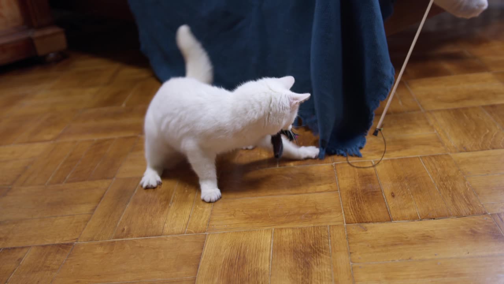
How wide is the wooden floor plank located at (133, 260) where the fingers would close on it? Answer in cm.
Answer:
Close to 7.4 cm.
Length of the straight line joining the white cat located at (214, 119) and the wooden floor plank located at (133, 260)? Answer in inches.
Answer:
Approximately 12.1 in.
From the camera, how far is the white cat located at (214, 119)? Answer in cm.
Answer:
117.5 cm from the camera.
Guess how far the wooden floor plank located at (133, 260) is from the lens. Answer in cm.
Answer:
Roughly 111.7 cm from the viewpoint.
